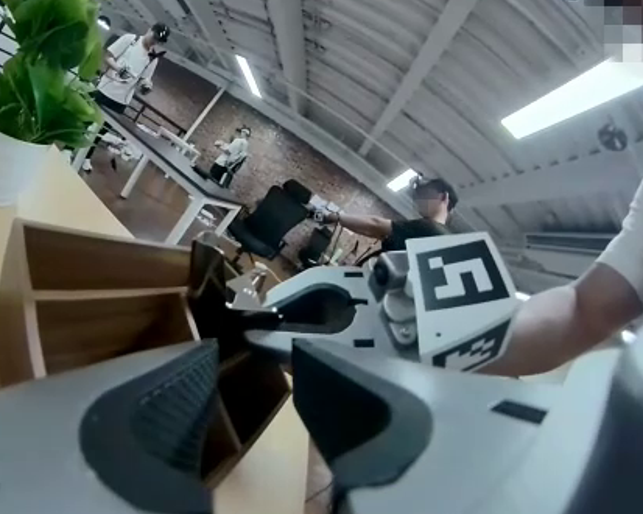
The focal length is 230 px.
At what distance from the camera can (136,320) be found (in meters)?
0.118

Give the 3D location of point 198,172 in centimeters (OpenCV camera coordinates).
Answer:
(-87.7, -61.4, 147.4)

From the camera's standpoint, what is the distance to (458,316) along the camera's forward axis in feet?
0.455

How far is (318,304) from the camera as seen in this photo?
21.4 centimetres

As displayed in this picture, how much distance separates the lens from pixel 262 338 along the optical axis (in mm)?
172

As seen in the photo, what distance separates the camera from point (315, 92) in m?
3.648

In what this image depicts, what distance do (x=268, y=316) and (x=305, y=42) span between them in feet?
12.025

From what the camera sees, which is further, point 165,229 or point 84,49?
point 165,229

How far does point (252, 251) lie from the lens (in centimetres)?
206.1

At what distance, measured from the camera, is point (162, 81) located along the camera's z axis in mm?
3656

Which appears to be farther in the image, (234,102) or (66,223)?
(234,102)

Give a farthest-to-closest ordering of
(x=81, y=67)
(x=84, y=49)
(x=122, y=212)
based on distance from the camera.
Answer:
(x=122, y=212), (x=81, y=67), (x=84, y=49)

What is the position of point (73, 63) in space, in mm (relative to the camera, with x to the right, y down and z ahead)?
(-234, -191, 101)

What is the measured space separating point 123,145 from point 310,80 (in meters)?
3.352

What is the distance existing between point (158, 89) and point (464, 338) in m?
6.390

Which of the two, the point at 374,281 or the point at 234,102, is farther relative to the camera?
the point at 234,102

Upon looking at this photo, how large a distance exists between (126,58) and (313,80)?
2912 millimetres

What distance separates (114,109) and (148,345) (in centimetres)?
250.5

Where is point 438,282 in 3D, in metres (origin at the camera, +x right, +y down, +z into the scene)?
(0.079, 0.018, 0.160)

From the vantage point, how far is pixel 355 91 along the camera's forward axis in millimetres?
2995

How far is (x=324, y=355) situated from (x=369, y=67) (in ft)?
10.766

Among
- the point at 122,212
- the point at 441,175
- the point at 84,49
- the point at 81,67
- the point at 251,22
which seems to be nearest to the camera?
the point at 84,49

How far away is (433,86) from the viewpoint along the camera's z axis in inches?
83.31
